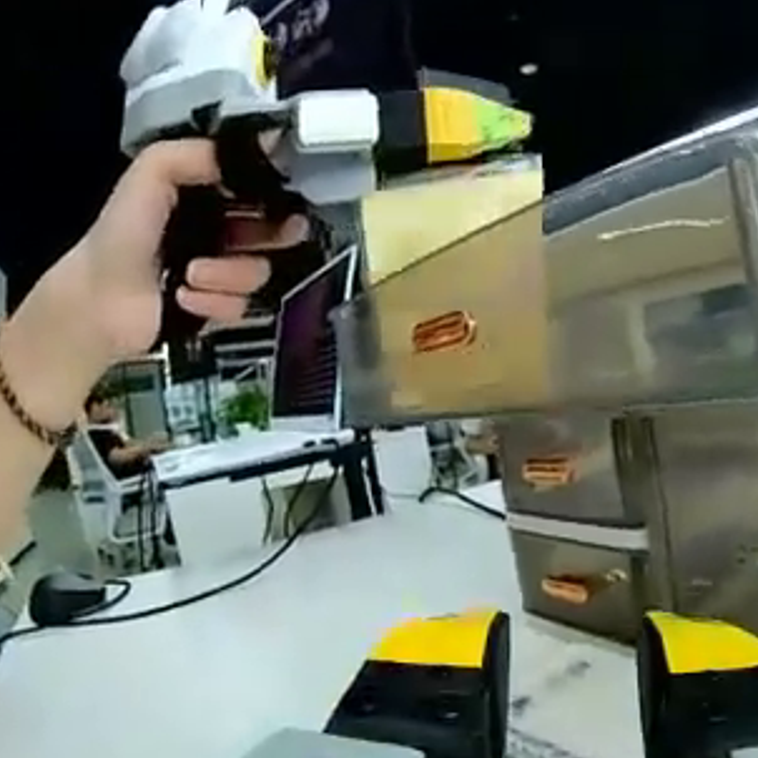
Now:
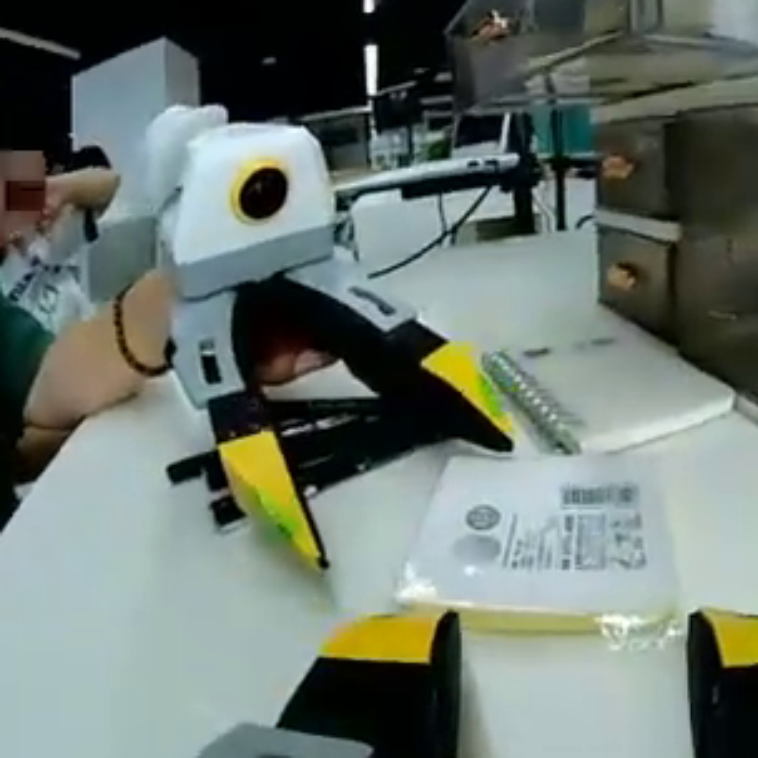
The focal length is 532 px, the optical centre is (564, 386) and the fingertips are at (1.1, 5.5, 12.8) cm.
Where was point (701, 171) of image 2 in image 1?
[671, 468]
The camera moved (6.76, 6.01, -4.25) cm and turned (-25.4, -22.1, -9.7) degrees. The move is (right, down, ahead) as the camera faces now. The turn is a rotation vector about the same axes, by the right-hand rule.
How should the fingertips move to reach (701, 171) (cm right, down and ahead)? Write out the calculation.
Match in image 1: (671, 468)
Lens distortion: large, but it has little effect on this depth
Without the rotation = (671, 468) rotated by (25.4, 22.1, 9.7) degrees = (927, 260)
Disparity in x = 927 - 701 = 226 px
Pixels from centre = 927 - 564 = 363 px
Depth = (focal length × move right - pixels from centre × move ahead) / disparity = (532 × 6.76 - 363 × (-4.25)) / 226 = (3596.32 - (-1542.75)) / 226 = 5139.07 / 226 = 22.7 cm
Right of the camera ≈ 6.4 cm
Down from the camera ≈ -10.0 cm
From the fingertips = (right, down, depth) - fingertips = (6.4, -10.0, 22.7) - (1.1, 5.5, 12.8) = (5.3, -15.5, 9.9) cm
Would closing now pinch that exact spot? no
